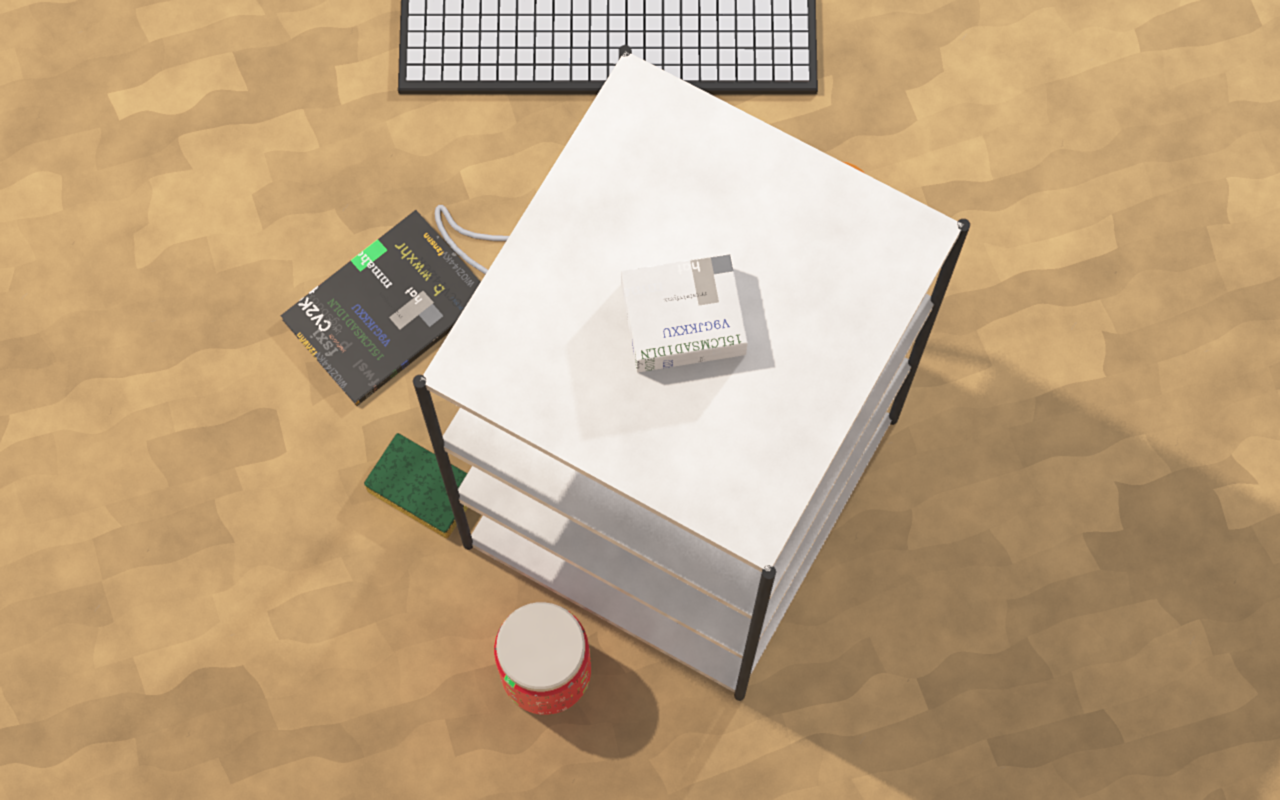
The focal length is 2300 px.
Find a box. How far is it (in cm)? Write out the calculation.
Position in the image: (683, 313)
Edges: (628, 321), (739, 303)
Apparent size = √((739 - 628)² + (321 - 303)²) = 112 px
Actual size ≈ 8.5 cm
Distance = focal length × actual size / apparent size = 2300 × 8.5 / 112 = 174.6 cm
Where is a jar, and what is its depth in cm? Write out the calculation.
Position in the image: (543, 658)
Edges: (497, 666), (588, 651)
Apparent size = √((588 - 497)² + (666 - 651)²) = 92 px
Actual size ≈ 8.3 cm
Distance = focal length × actual size / apparent size = 2300 × 8.3 / 92 = 207.5 cm
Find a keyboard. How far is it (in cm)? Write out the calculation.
Position in the image: (592, 39)
Edges: (399, 47), (816, 47)
Apparent size = 816 - 399 = 417 px
Actual size ≈ 43.3 cm
Distance = focal length × actual size / apparent size = 2300 × 43.3 / 417 = 238.8 cm
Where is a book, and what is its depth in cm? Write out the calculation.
Position in the image: (383, 307)
Edges: (318, 360), (454, 252)
Apparent size = √((454 - 318)² + (360 - 252)²) = 174 px
Actual size ≈ 17.5 cm
Distance = focal length × actual size / apparent size = 2300 × 17.5 / 174 = 231.3 cm
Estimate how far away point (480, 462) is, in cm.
190.3
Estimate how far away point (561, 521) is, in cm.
206.3
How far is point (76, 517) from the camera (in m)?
2.253
